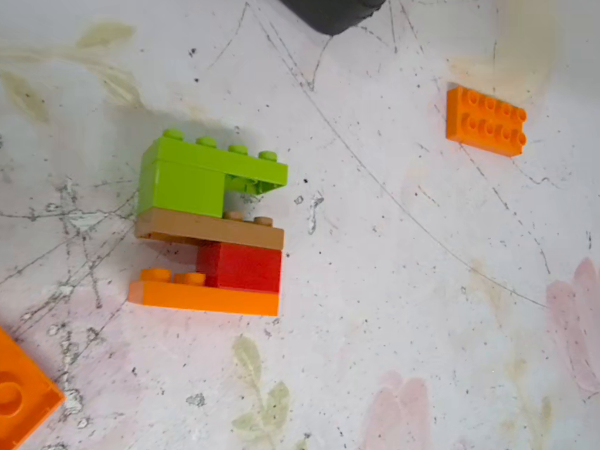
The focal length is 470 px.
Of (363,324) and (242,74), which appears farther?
(363,324)

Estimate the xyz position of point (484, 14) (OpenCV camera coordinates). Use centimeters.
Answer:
(12.9, -14.1, 36.5)

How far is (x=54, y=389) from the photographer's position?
0.179m

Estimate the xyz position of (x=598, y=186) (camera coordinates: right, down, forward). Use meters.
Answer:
(0.240, -0.028, 0.420)

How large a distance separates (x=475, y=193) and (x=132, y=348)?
9.75 inches

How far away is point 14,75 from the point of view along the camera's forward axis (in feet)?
0.641

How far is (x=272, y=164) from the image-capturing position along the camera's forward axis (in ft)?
0.739

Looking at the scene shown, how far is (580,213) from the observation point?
40.4 centimetres

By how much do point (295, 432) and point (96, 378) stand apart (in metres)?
0.109

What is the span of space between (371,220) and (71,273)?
172mm

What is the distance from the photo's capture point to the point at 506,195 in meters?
0.359

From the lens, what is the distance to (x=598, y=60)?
0.436 meters

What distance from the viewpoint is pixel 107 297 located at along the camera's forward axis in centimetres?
20.8

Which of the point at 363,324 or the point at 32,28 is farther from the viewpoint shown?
the point at 363,324

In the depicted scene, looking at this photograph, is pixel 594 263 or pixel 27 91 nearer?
pixel 27 91

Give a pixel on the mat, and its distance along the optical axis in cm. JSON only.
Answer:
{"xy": [385, 345], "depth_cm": 28.9}

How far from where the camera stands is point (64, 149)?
0.669 ft

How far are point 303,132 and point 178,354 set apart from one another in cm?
13.3
